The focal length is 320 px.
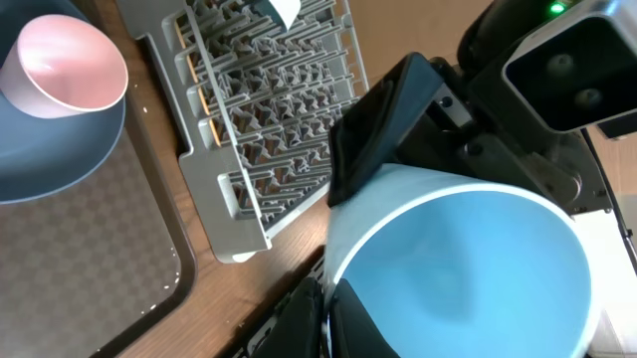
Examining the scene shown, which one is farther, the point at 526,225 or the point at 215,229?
the point at 215,229

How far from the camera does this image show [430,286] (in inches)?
5.32

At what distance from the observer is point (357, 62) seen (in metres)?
0.768

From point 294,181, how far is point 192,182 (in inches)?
8.86

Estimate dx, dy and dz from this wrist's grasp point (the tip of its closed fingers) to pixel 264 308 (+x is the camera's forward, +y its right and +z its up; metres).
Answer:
(0.438, -0.093, -0.180)

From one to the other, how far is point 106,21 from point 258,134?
0.704 feet

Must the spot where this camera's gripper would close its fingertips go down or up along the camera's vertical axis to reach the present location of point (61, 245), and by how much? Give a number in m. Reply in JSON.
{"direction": "down", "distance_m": 0.029}

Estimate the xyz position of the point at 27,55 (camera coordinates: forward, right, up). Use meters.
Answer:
(0.267, -0.244, 0.104)

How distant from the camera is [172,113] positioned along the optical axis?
417 millimetres

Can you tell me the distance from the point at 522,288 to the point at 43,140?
391mm

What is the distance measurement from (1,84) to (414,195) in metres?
0.360

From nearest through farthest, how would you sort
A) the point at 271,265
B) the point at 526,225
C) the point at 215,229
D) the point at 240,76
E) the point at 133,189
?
the point at 526,225 < the point at 133,189 < the point at 215,229 < the point at 240,76 < the point at 271,265

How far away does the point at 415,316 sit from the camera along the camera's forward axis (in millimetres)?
129

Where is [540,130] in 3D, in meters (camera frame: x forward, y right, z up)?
(0.157, 0.108, 0.024)

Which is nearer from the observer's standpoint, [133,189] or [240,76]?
[133,189]

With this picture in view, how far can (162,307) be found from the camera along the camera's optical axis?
1.258ft

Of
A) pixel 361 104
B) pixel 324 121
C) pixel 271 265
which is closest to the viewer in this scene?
pixel 361 104

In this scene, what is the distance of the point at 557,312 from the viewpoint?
3.71 inches

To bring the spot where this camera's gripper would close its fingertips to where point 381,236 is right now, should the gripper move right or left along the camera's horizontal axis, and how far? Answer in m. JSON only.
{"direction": "right", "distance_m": 0.028}

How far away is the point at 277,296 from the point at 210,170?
0.900ft

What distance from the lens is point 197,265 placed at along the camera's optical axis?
1.375ft

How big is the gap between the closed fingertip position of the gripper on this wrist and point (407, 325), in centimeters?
5.4

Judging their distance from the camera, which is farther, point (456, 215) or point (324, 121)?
point (324, 121)

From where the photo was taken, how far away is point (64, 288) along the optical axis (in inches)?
12.01

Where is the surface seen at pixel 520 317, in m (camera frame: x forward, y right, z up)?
(0.105, 0.066, -0.045)

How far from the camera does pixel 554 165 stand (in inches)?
8.21

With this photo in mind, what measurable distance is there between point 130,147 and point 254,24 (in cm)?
27.4
